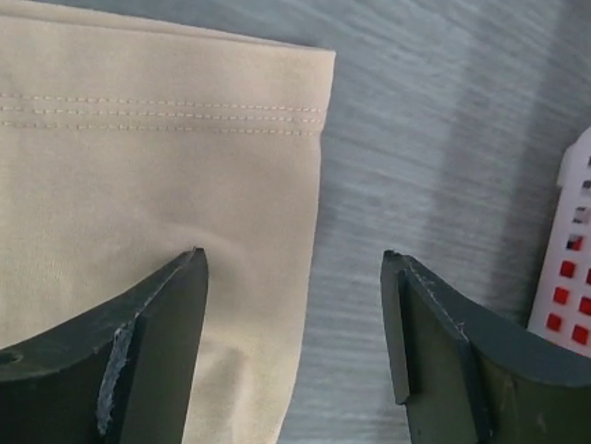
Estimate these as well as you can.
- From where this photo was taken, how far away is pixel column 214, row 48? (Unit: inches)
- 5.7 inches.
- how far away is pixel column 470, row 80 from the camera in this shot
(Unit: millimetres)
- 192 millimetres.
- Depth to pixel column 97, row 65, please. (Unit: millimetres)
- 134 millimetres.
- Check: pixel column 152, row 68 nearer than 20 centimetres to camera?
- Yes.
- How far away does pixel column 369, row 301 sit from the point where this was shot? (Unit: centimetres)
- 18.8 centimetres.
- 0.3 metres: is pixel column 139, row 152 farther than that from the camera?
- No.
